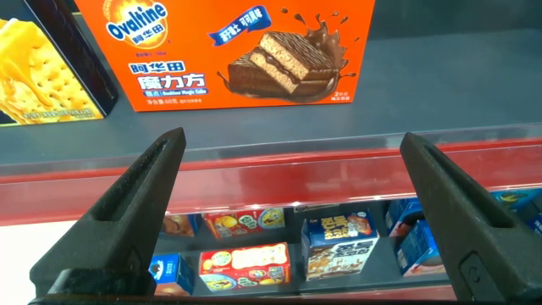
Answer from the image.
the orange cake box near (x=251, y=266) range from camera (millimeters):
422
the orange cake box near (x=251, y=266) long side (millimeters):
138
